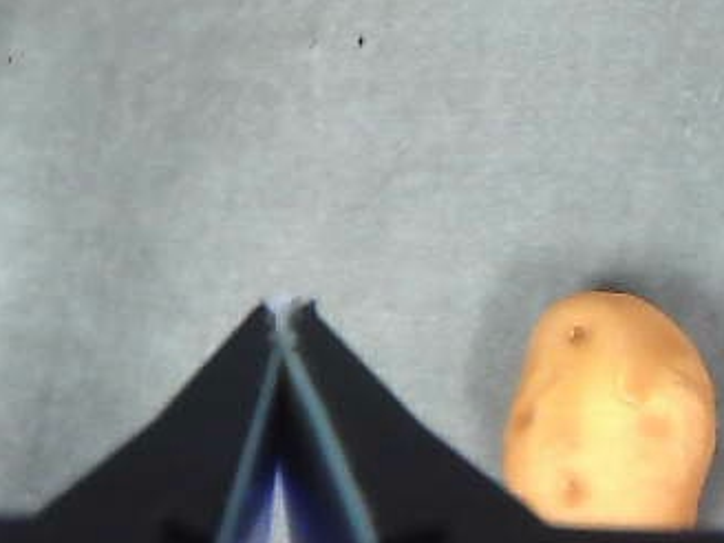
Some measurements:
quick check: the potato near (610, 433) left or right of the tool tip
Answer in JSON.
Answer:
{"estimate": "right"}
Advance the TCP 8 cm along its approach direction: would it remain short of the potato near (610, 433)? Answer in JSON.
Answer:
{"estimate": true}
